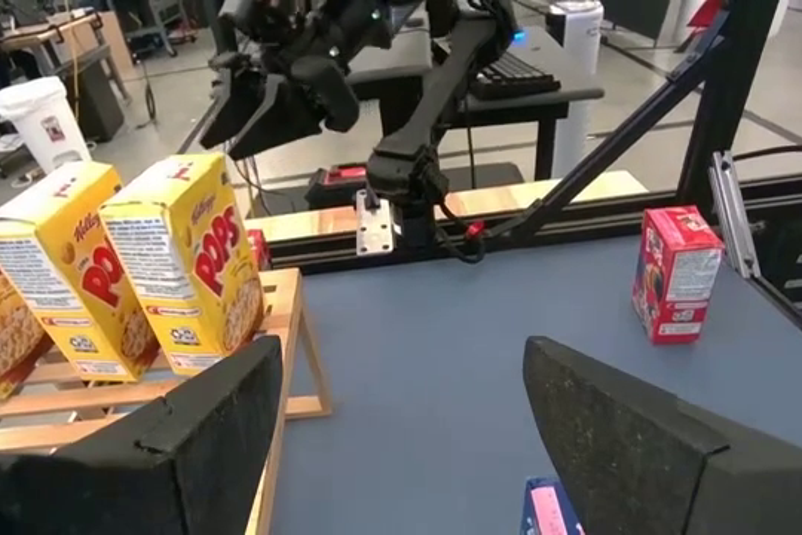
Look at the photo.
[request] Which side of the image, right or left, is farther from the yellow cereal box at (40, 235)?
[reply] right
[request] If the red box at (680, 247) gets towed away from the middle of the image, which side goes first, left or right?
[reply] right
